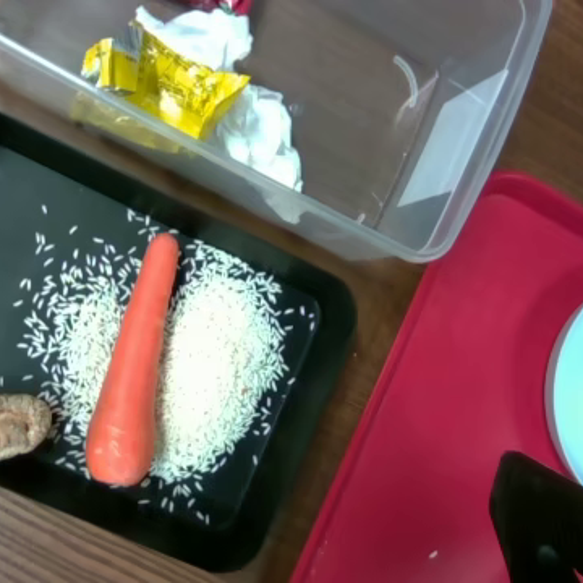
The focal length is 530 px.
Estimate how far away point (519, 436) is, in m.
0.375
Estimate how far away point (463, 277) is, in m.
0.376
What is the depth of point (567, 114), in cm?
40.2
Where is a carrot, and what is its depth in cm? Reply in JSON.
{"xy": [120, 436], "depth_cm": 29.2}
